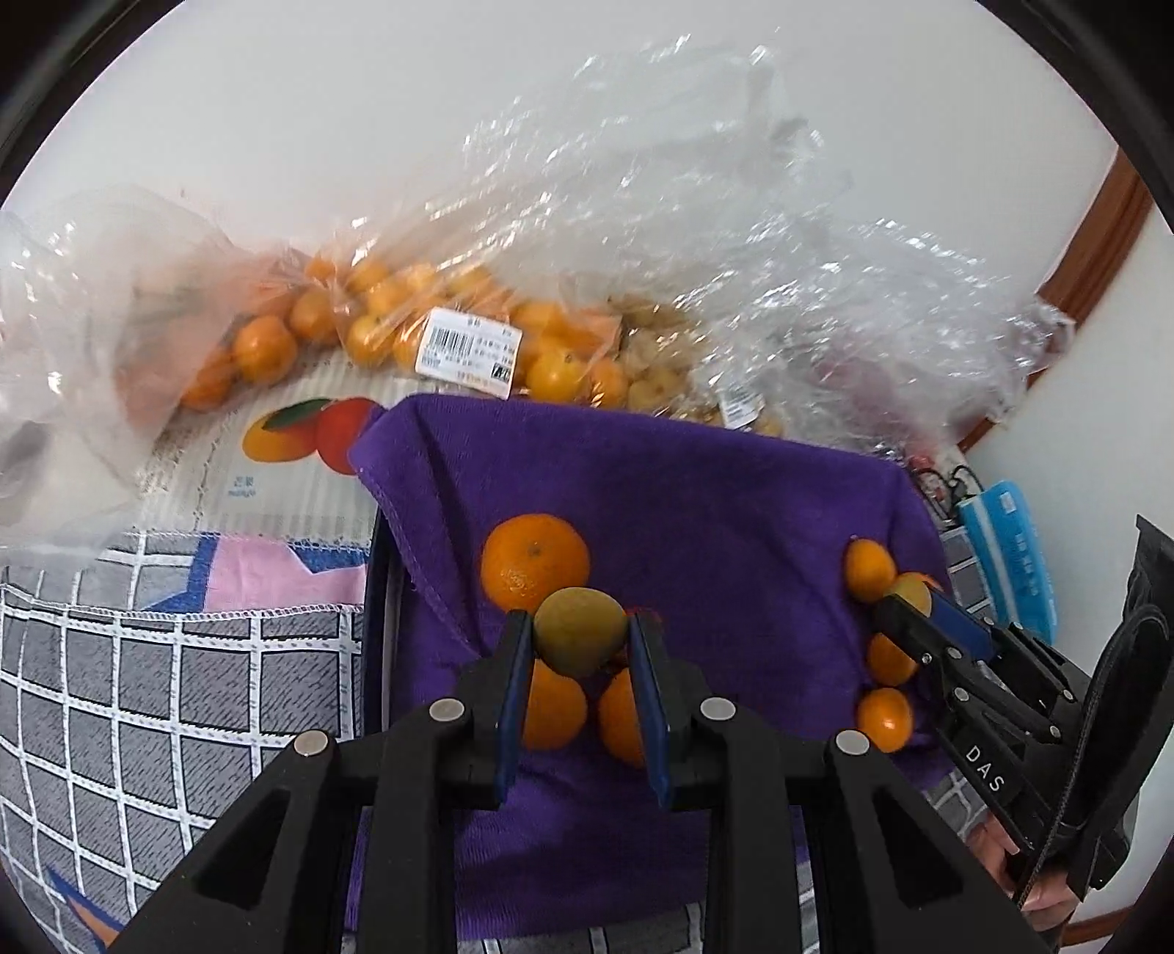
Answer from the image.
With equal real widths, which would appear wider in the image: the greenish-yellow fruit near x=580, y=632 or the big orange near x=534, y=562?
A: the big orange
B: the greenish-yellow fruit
B
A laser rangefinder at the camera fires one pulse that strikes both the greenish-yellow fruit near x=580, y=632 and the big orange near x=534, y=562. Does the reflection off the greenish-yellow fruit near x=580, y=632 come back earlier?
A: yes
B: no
A
